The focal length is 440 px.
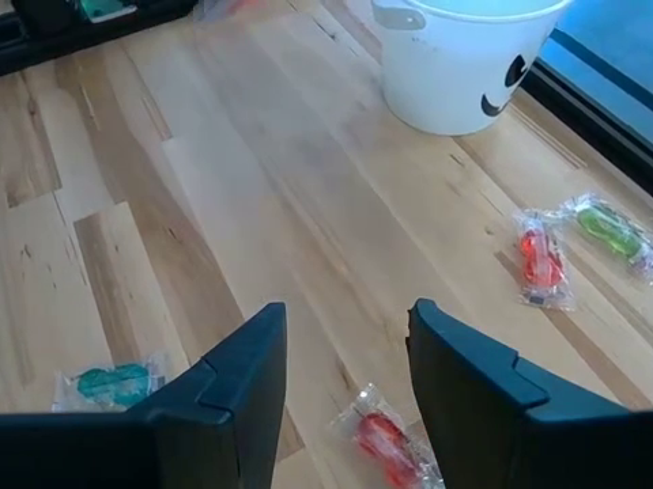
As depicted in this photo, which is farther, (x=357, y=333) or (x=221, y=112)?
(x=221, y=112)

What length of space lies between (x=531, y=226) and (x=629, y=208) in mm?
81

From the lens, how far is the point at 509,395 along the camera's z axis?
0.063 metres

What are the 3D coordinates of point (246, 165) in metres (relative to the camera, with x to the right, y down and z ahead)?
(-0.067, -0.067, 0.368)

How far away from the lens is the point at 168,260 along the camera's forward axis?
1.051 feet

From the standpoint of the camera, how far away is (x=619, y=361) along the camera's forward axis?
282 millimetres

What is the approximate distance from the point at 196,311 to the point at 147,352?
0.040 m

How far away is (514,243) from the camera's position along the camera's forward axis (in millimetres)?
327

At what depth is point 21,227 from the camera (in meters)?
0.335

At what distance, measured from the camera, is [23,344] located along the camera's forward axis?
28.5 centimetres

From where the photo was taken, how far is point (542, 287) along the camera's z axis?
30.8 cm

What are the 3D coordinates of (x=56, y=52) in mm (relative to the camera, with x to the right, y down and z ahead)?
(-279, -199, 441)

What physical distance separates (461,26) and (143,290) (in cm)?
27.7

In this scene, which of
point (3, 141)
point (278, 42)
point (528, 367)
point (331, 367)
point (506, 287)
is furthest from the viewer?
point (278, 42)

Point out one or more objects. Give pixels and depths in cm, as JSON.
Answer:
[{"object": "white bucket", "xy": [465, 56], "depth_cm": 30.6}]

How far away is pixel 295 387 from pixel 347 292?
0.073 meters

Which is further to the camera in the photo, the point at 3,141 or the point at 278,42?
the point at 278,42

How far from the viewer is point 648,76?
1.756m
